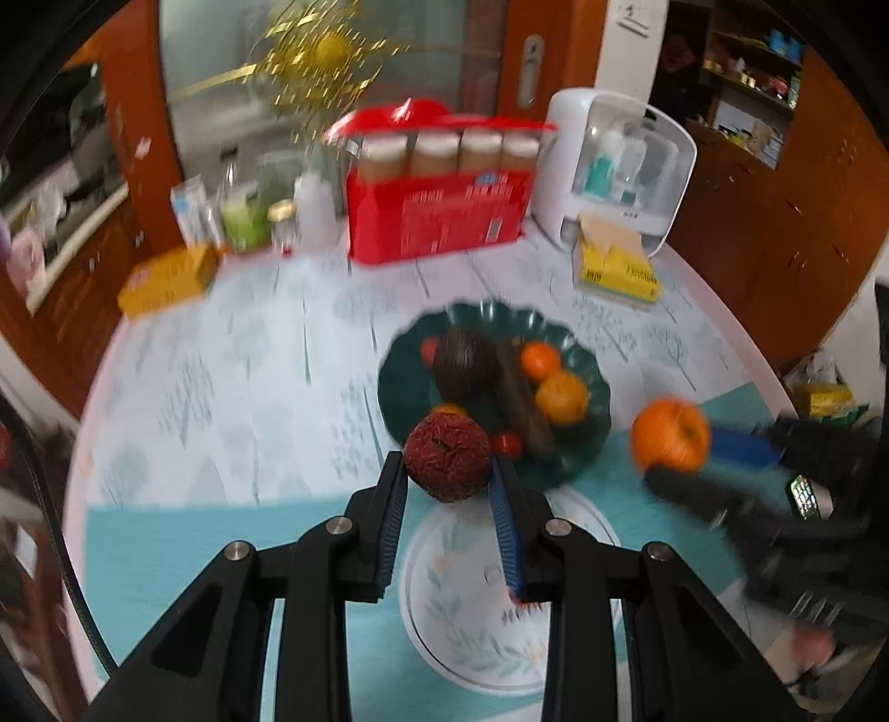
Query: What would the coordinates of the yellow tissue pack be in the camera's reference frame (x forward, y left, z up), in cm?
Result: (43.0, -25.3, 15.8)
